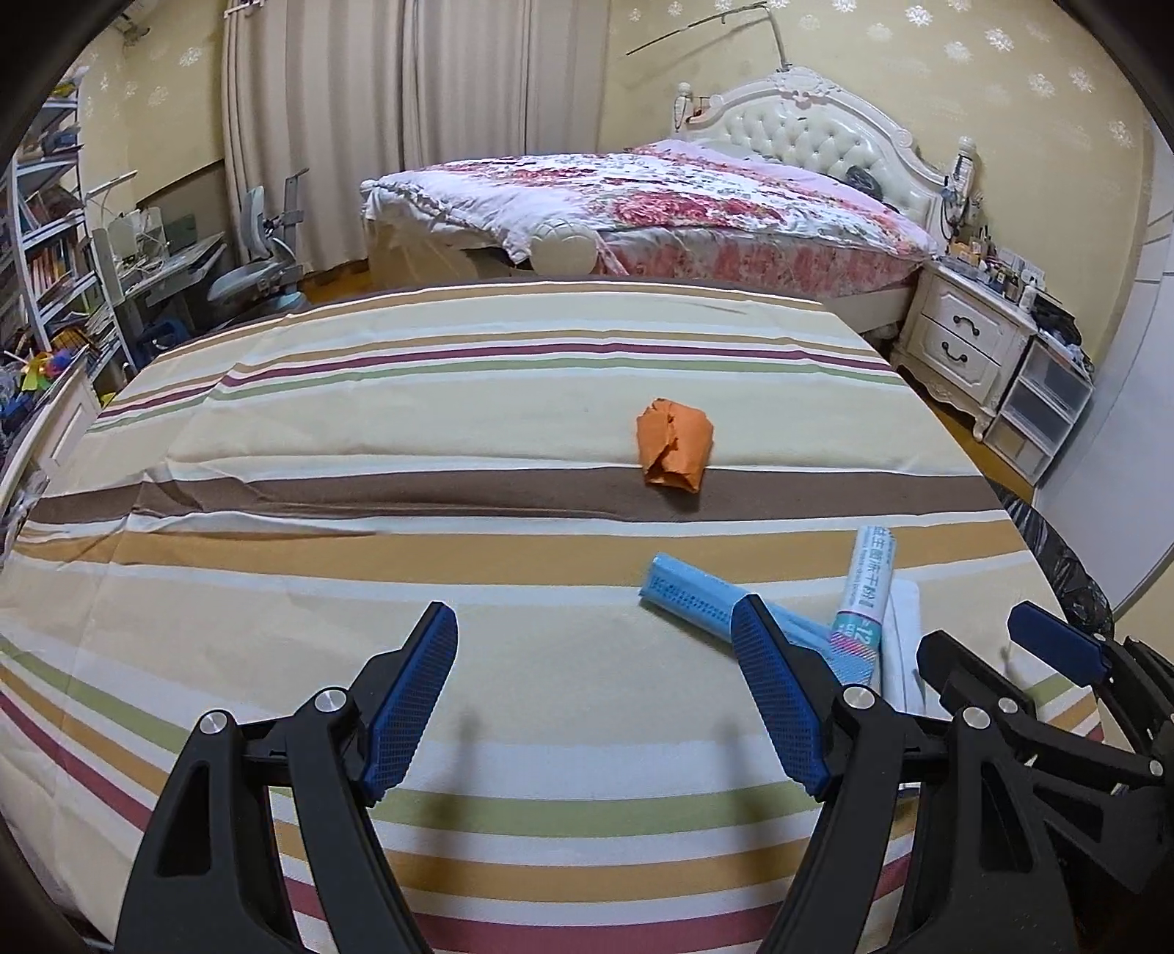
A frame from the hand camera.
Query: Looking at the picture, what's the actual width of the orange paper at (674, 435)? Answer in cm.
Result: 3.4
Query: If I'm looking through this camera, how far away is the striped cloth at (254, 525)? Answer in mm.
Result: 167
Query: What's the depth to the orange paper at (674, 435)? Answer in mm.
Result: 195
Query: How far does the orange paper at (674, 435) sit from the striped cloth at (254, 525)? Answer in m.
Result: 0.200
